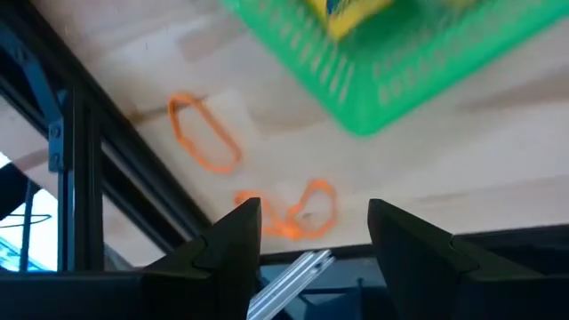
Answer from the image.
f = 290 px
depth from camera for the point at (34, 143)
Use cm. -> 28.7 centimeters from the camera.
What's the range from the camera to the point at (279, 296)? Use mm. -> 286 millimeters or so.
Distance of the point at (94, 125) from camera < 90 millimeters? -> no
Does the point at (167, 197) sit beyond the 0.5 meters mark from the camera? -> no
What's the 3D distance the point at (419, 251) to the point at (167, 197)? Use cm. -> ~24.8 centimeters
